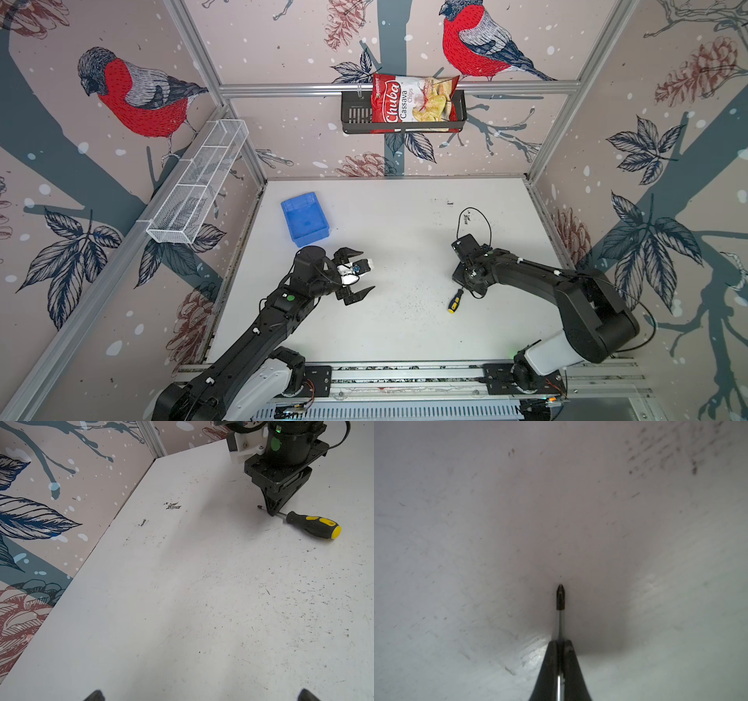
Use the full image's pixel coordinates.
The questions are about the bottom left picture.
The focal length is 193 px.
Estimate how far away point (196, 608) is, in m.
0.316
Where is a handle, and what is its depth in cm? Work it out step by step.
Location: (314, 524)
Opposite edges: (286, 517), (340, 532)
Apparent size = √((340 - 286)² + (532 - 517)²) = 56 px
Physical size ≈ 8.4 cm
Distance = focal length × physical size / apparent size = 193 × 8.4 / 56 = 28.9 cm
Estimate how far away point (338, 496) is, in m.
0.323
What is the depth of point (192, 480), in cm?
54.0
